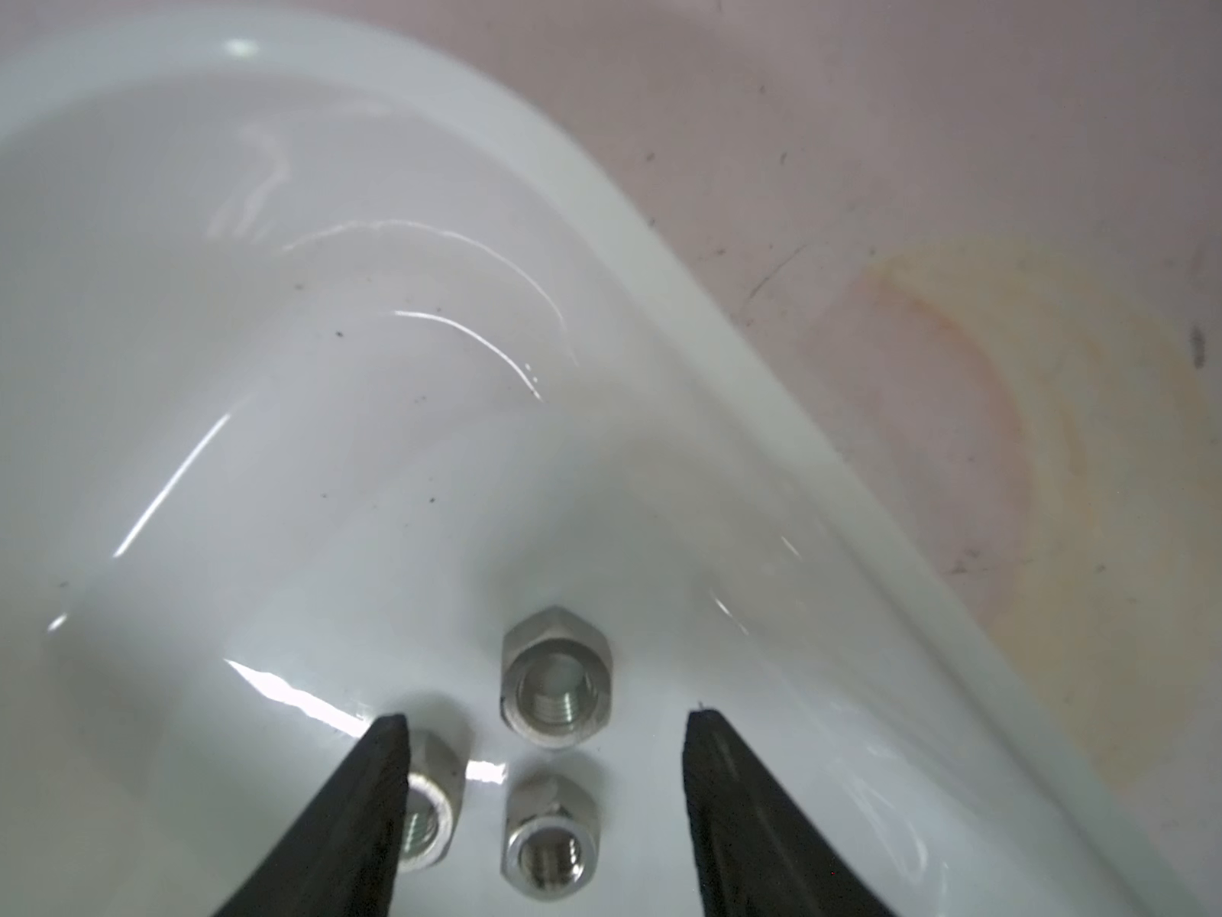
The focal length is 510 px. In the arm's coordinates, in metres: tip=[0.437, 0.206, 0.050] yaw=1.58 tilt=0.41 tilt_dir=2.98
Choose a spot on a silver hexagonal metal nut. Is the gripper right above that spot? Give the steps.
Silver hexagonal metal nut: pixel (434, 778)
Going straight down, the gripper lands at: (538, 691)
Error right in the image ≈ -0.023 m
Error up in the image ≈ -0.020 m
Image right, in the arm's axes = (cos(yaw), sin(yaw)) = (cos(1.58), sin(1.58)) = (-0.009, 1.000)
Image up, in the arm's axes = (-sin(yaw), cos(yaw)) = (-1.000, -0.009)
Move = error right * image right + error up * image up = -0.023 * (-0.009, 1.000) + (-0.020) * (-1.000, -0.009) = (0.020, -0.023) m
Goal = tip + move = (0.437, 0.206) + (0.020, -0.023) = (0.457, 0.183) m
Distance to move = sqrt(0.020^2 + (-0.023)^2) = 0.030 m
Lined up (within 0.02 m)? 0.030 >= 0.02, so no
